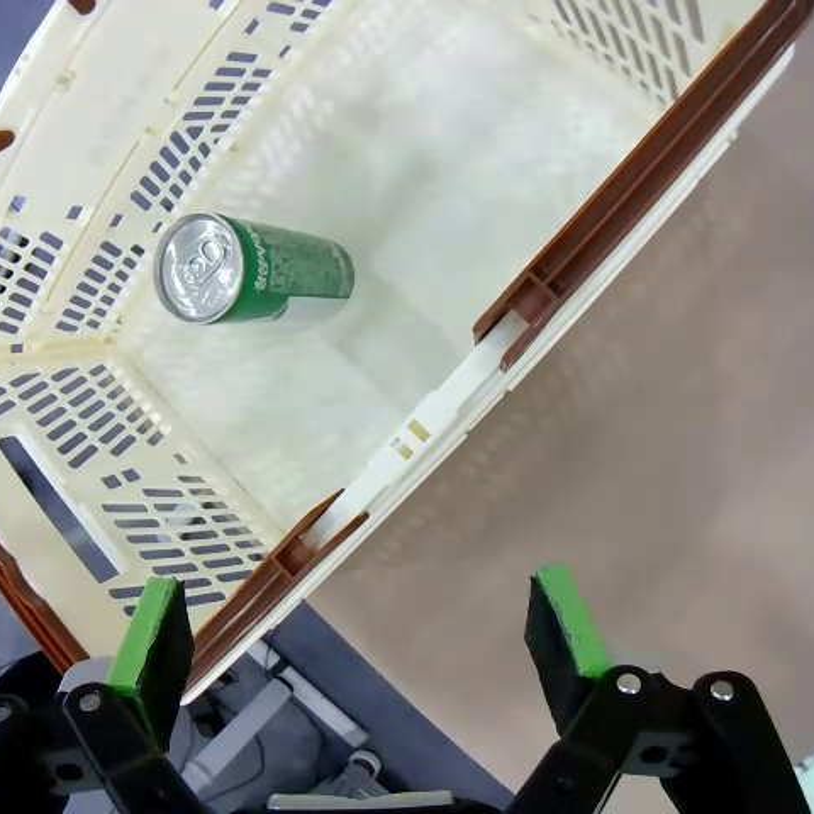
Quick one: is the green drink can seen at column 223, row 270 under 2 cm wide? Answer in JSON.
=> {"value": false}
